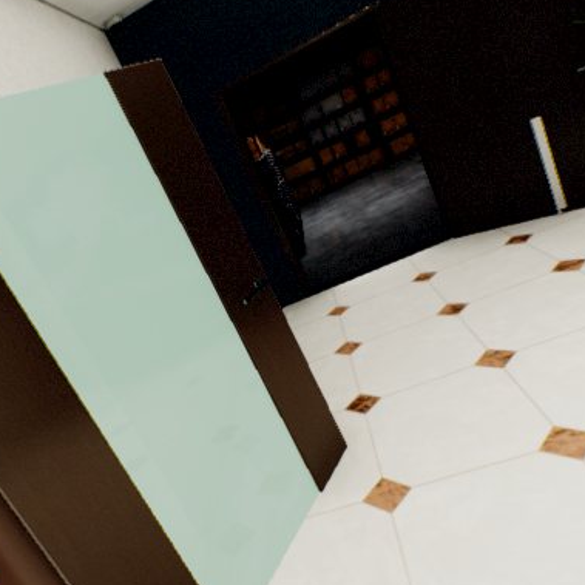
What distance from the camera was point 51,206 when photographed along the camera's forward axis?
219 centimetres

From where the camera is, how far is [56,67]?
2.88 m

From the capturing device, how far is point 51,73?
9.13 feet

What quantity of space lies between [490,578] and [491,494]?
14.4 inches

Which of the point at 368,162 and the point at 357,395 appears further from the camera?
the point at 368,162

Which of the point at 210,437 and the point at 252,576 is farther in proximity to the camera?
the point at 210,437

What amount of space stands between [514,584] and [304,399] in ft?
3.48

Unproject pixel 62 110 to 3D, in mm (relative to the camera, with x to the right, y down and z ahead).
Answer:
(-1345, -1060, 2724)

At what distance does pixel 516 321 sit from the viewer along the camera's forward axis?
3122 millimetres

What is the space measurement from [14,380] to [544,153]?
4117 mm

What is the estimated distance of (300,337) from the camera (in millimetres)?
4194

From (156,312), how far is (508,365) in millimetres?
1952

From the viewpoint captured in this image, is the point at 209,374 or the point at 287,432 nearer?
the point at 287,432

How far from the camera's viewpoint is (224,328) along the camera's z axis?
4.12 m

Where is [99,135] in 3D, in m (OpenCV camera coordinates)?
(-1.28, -1.04, 3.13)

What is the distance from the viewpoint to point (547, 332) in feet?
9.53

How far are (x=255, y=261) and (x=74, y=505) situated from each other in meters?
1.28

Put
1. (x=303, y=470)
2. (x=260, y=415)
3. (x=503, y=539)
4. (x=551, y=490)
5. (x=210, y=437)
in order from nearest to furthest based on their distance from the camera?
(x=503, y=539)
(x=551, y=490)
(x=303, y=470)
(x=210, y=437)
(x=260, y=415)

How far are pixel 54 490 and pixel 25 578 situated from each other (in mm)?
301

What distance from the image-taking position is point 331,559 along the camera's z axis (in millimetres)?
2035

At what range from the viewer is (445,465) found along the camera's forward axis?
228cm

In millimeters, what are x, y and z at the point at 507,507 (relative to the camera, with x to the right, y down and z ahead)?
(785, 807, 1978)

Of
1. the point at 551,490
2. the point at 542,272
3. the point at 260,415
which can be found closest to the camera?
the point at 551,490
